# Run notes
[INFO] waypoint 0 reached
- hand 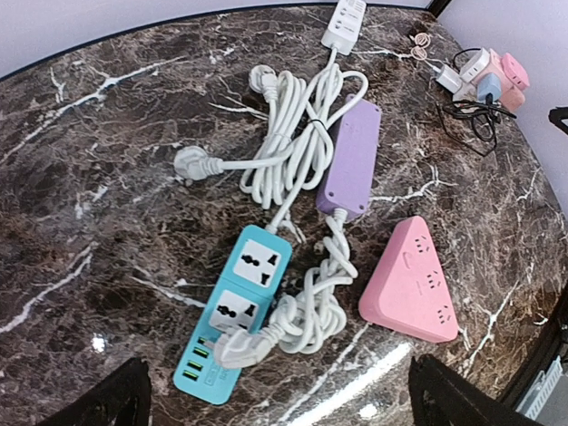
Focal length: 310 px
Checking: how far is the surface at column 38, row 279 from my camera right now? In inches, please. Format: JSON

{"estimate_in": 9.1}

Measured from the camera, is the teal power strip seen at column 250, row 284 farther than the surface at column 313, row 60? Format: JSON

{"estimate": false}

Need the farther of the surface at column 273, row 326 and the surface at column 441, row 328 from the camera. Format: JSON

{"estimate": "surface at column 441, row 328"}

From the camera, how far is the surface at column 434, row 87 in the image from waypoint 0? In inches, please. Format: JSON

{"estimate_in": 19.3}

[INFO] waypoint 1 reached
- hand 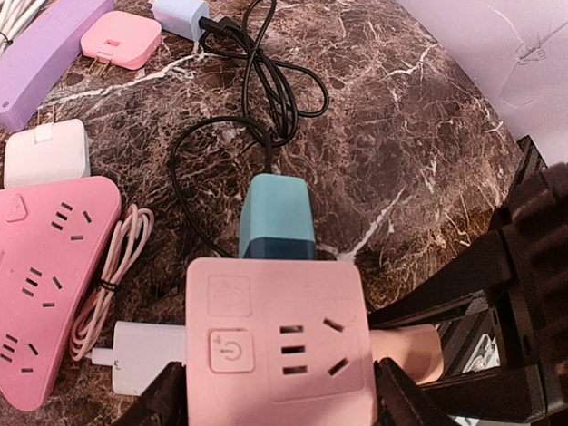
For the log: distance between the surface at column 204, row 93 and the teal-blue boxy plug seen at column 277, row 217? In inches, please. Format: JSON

{"estimate_in": 6.6}

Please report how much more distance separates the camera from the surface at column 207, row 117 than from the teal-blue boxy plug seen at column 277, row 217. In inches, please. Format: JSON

{"estimate_in": 4.4}

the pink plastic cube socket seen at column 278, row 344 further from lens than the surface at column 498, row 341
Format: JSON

{"estimate": false}

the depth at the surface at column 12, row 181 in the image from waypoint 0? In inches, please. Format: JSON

{"estimate_in": 9.7}

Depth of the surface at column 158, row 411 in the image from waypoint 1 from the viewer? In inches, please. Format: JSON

{"estimate_in": 2.5}

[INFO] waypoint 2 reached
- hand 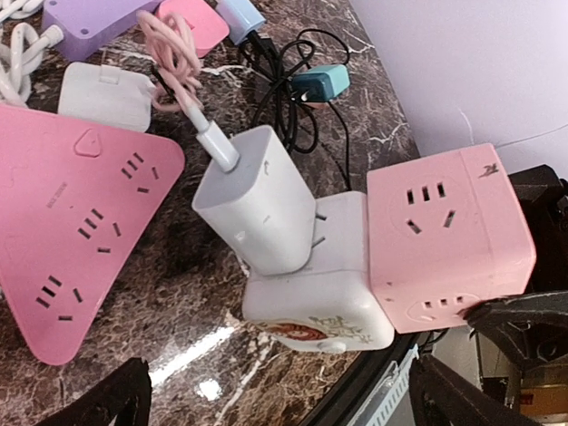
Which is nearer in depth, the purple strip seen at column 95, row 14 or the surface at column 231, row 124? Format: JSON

{"estimate": "purple strip seen at column 95, row 14"}

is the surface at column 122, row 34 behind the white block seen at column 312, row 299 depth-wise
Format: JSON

{"estimate": true}

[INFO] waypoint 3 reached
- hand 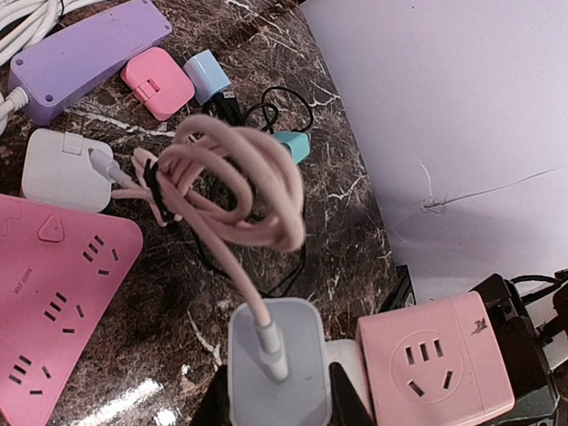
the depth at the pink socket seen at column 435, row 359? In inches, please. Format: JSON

{"estimate_in": 4.2}

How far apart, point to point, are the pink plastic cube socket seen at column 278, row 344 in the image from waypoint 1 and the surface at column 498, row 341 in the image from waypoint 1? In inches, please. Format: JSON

{"estimate_in": 4.4}

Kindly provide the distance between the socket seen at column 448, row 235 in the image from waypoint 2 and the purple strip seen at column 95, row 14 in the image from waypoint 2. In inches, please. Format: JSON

{"estimate_in": 9.6}

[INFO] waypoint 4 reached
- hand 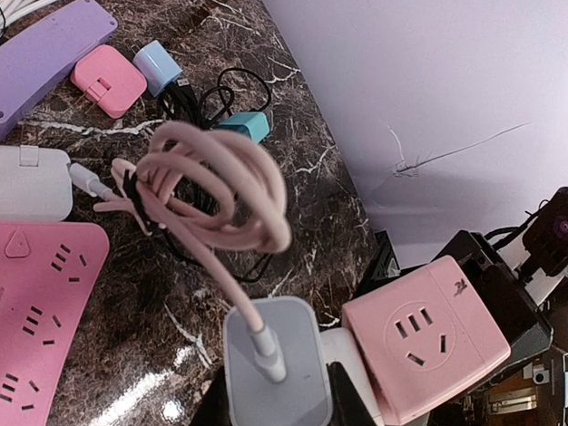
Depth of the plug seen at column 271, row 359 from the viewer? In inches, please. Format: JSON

{"estimate_in": 2.9}

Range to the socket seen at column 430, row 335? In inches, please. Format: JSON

{"estimate_in": 4.4}

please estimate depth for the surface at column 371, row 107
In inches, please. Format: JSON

{"estimate_in": 24.9}

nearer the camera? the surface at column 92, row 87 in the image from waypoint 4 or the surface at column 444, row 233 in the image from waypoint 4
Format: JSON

{"estimate": "surface at column 92, row 87 in the image from waypoint 4"}

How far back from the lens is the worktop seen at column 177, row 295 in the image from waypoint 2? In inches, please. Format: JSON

{"estimate_in": 7.8}

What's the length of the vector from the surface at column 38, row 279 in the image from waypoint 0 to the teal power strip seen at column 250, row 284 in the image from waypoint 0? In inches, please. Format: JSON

{"estimate_in": 8.3}

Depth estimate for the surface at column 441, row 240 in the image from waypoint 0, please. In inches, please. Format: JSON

{"estimate_in": 14.8}

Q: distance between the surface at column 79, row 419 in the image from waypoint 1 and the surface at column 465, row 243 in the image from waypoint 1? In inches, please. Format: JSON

{"estimate_in": 14.5}

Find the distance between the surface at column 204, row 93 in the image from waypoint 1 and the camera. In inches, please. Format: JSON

{"estimate_in": 9.4}

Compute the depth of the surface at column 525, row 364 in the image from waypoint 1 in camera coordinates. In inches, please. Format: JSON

{"estimate_in": 3.1}

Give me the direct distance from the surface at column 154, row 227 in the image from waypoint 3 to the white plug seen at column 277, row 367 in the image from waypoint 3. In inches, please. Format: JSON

{"estimate_in": 7.4}

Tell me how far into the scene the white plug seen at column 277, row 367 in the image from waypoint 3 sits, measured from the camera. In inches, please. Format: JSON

{"estimate_in": 3.0}

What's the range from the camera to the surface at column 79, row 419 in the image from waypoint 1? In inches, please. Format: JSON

{"estimate_in": 5.4}

